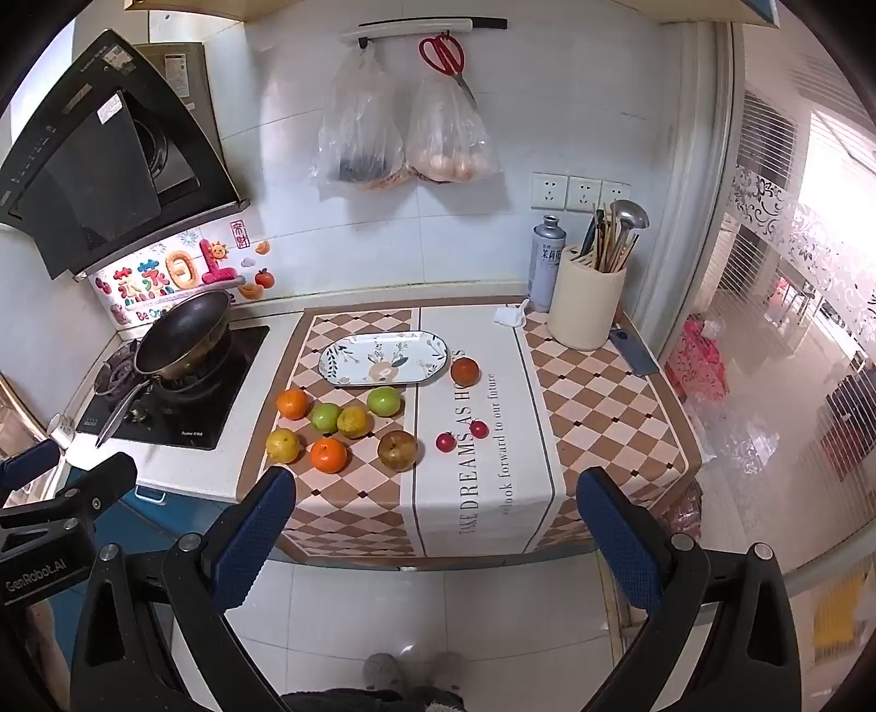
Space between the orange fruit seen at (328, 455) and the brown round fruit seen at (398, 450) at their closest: 6.1 cm
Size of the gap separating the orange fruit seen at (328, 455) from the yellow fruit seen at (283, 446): 3.3 cm
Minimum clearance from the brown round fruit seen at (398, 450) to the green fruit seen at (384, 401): 7.4 cm
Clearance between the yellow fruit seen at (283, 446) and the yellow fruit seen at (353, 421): 7.5 cm
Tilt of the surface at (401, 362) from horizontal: 1 deg
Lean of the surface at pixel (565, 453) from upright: 90 deg
